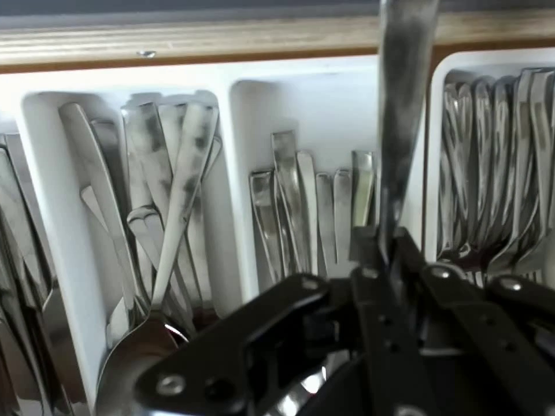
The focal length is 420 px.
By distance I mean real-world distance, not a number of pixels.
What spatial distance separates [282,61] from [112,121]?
12.5cm

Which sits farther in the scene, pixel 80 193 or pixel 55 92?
pixel 80 193

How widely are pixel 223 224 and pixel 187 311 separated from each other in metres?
0.071

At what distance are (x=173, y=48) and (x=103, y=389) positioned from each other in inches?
9.21

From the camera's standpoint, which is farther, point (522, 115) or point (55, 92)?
point (522, 115)

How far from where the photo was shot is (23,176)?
0.940 feet

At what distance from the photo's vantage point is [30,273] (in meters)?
0.309

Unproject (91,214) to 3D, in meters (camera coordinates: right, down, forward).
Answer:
(-0.132, 0.004, 0.311)

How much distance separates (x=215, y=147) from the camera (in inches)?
11.84

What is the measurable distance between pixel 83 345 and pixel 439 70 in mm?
297

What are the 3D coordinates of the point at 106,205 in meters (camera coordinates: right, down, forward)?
(-0.119, -0.002, 0.303)

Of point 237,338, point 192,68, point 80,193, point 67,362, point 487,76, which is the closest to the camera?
point 237,338

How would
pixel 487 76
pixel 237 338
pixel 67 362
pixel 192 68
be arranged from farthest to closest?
pixel 67 362
pixel 487 76
pixel 192 68
pixel 237 338

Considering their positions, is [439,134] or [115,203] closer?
[439,134]

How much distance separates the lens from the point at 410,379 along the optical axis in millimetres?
75

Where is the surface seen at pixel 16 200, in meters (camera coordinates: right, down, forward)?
(-0.173, -0.005, 0.293)

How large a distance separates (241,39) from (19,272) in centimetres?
22.5

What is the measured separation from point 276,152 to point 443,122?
4.60 inches

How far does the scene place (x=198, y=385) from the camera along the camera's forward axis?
85 millimetres

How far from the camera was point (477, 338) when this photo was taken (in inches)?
3.50

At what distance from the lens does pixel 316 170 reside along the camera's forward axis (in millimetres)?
308

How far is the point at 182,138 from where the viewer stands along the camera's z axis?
29.5cm

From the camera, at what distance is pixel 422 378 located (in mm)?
75
